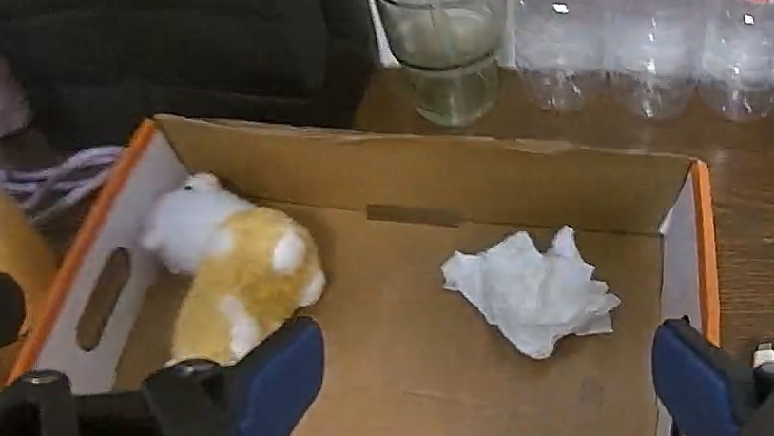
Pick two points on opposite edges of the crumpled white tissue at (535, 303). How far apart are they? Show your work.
Real size ~ 6.5 cm
Edge pixels: (508, 236), (555, 350)
Apparent size = sqrt((555 - 508)**2 + (350 - 236)**2) = 123 px
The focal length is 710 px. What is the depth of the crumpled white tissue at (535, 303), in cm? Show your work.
Depth = focal length * real size / apparent size = 710 * 6.5 / 123 = 37.5 cm
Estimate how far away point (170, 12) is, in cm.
38.2
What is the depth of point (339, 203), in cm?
43.1
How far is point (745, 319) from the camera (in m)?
0.368
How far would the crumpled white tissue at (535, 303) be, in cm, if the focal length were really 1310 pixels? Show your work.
Depth = focal length * real size / apparent size = 1310 * 6.5 / 123 = 69.2 cm
